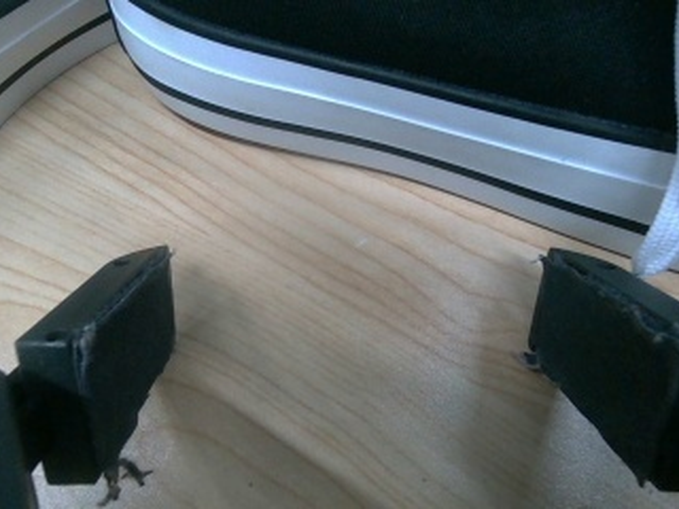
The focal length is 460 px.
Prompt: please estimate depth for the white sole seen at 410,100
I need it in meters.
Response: The estimated depth of the white sole seen at 410,100 from the camera is 0.10m.

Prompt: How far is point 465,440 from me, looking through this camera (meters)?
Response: The distance between the lens and point 465,440 is 0.10m.

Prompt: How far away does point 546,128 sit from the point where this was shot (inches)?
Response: In this image, the depth of point 546,128 is roughly 4in.

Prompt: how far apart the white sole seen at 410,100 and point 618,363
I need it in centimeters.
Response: The segment joining the white sole seen at 410,100 and point 618,363 has a length of 6cm.

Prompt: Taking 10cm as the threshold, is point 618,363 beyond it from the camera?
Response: Nope

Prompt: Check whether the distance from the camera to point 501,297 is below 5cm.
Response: Nope

